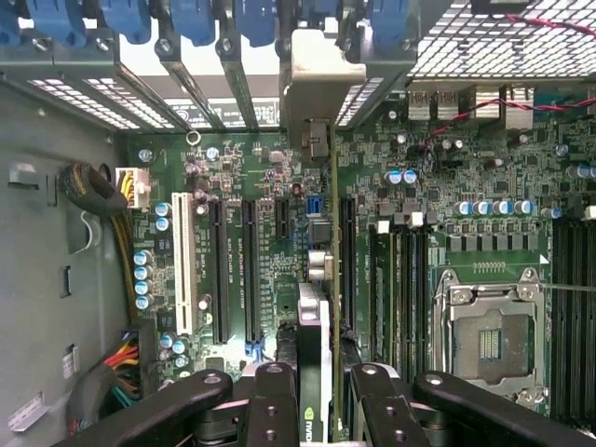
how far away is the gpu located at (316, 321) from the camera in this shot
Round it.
13 cm
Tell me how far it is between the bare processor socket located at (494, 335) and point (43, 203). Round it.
27 cm
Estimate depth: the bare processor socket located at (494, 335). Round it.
24 cm
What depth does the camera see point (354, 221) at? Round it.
23 cm
